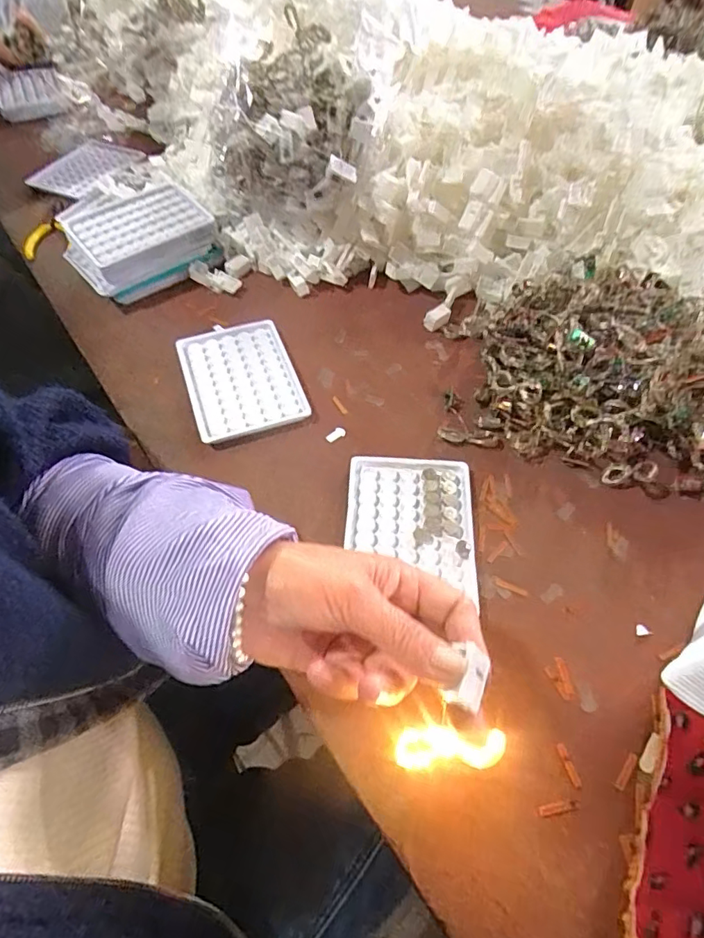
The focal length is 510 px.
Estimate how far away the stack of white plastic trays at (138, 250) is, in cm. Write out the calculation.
Edges: (64, 253), (219, 253)
Actual size: about 16.8 cm
Size in the image = 219 - 64 = 155 px
Depth = focal length * actual size / size in the image = 510 * 16.8 / 155 = 55.3 cm
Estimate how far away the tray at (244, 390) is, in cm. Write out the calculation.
Edges: (187, 394), (293, 364)
Actual size: about 10.1 cm
Size in the image = sqrt((293 - 187)^2 + (394 - 364)^2) = 110 px
Depth = focal length * actual size / size in the image = 510 * 10.1 / 110 = 46.8 cm
